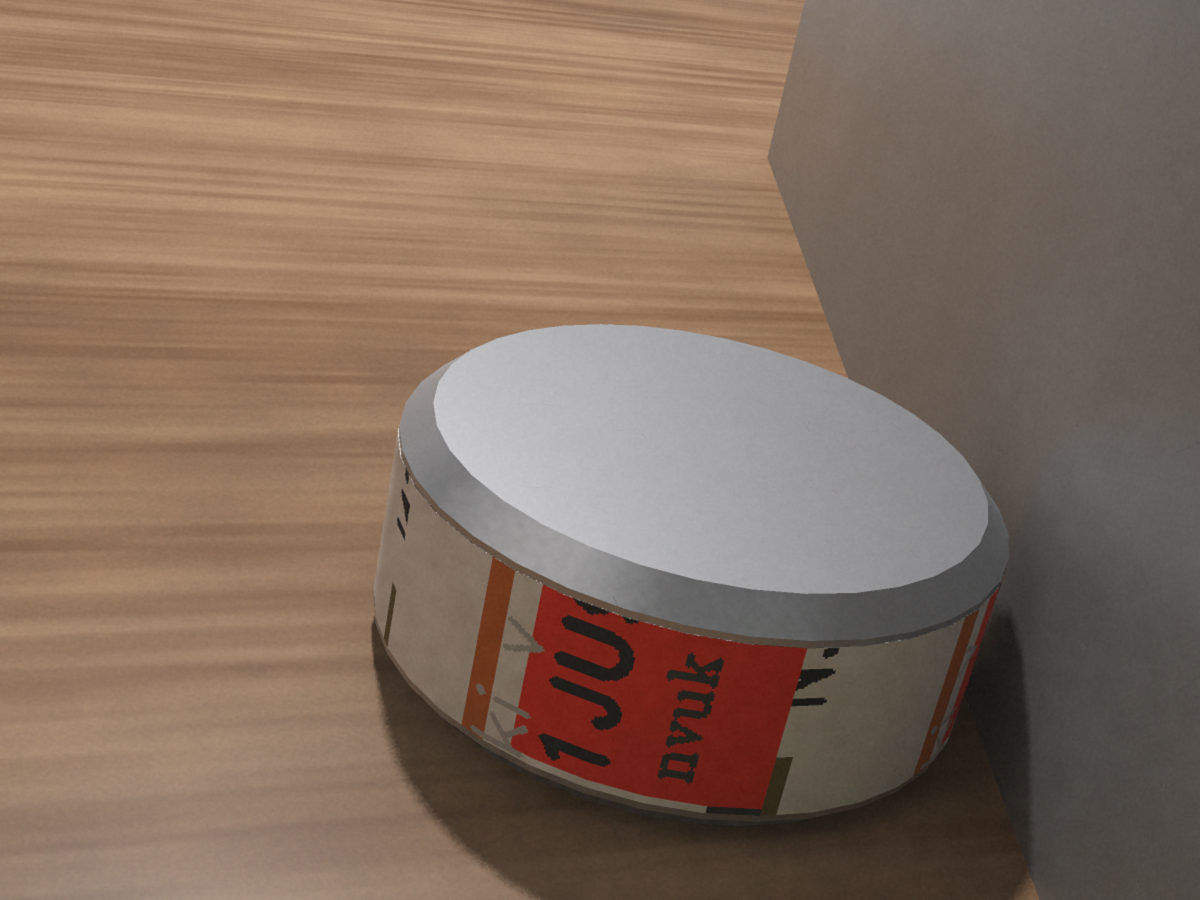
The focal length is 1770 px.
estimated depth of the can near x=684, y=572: 8.2 inches.
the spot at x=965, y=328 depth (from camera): 11.5 inches.
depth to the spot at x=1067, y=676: 8.9 inches.
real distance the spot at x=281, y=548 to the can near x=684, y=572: 3.1 inches.
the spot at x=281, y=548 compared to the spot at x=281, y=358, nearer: The spot at x=281, y=548.
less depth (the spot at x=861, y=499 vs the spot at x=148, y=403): The spot at x=861, y=499.
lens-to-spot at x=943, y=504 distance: 9.4 inches.
